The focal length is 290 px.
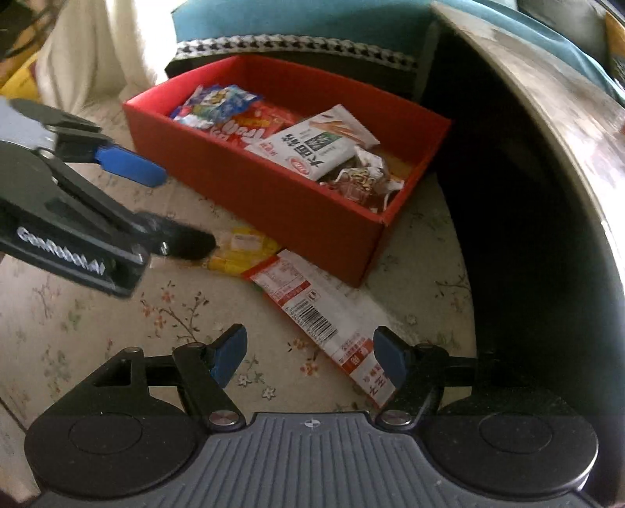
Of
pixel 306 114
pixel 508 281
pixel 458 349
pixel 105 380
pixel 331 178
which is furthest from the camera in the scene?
pixel 306 114

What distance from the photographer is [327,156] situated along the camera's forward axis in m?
0.257

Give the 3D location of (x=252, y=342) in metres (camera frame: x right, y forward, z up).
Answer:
(-0.041, 0.201, -0.055)

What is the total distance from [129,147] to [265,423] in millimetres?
376

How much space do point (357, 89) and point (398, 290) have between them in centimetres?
23.9

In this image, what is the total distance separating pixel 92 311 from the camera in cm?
20.5

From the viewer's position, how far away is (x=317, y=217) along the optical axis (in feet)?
0.601

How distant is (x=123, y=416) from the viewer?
5.1cm

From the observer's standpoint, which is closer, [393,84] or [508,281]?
[508,281]

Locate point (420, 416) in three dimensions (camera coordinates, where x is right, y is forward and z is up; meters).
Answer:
(0.026, 0.059, -0.035)

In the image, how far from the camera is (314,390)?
0.617ft

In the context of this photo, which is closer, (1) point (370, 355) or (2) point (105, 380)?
(2) point (105, 380)

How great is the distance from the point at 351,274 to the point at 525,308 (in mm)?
124

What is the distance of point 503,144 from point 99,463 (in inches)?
10.25

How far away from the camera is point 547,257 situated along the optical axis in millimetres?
127

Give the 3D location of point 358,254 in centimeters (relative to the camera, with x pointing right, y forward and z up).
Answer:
(3.1, 18.6, 0.7)

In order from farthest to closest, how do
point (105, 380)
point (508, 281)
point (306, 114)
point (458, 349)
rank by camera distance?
point (306, 114) > point (458, 349) > point (508, 281) > point (105, 380)

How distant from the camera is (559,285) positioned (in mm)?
114

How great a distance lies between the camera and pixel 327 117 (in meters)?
0.289

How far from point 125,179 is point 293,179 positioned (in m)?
0.227

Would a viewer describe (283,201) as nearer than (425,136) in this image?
Yes

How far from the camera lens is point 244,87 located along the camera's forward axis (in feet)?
1.150

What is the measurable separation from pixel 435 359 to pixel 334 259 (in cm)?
12.7
